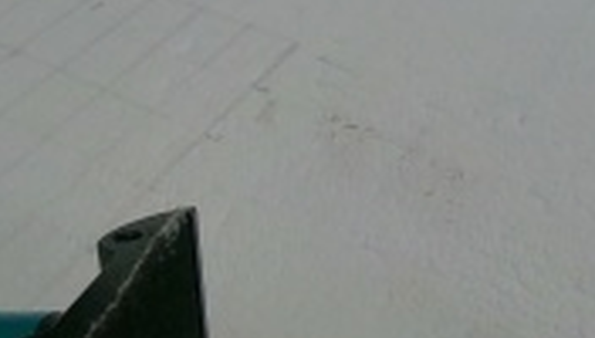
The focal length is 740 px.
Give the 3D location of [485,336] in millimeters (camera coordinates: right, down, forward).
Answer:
(43, 38, 163)

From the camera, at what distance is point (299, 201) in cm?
19.7

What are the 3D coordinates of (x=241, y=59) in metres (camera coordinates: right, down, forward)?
(-0.017, -0.034, 0.239)

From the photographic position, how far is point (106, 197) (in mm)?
204

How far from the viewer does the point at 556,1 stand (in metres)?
0.248

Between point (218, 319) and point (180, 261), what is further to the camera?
point (218, 319)

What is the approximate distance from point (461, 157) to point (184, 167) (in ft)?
0.252

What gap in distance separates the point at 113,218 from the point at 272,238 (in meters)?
0.043

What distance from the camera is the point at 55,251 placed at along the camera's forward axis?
0.192m

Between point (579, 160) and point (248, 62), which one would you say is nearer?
point (579, 160)

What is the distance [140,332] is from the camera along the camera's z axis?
0.084 m

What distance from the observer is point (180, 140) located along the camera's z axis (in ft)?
0.711

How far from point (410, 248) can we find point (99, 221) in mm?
81

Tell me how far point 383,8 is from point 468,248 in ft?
0.340

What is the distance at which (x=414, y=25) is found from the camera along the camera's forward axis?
24.4 centimetres

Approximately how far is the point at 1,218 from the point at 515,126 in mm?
143

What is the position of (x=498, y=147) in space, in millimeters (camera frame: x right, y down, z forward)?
(57, -6, 204)

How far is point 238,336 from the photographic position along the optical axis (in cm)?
17.0

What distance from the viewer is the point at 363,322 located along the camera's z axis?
169 mm

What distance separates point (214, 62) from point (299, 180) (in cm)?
5.9

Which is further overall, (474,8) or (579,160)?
(474,8)

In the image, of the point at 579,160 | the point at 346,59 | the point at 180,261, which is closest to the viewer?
the point at 180,261

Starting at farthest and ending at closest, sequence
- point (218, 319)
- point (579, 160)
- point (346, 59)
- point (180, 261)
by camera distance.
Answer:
point (346, 59)
point (579, 160)
point (218, 319)
point (180, 261)
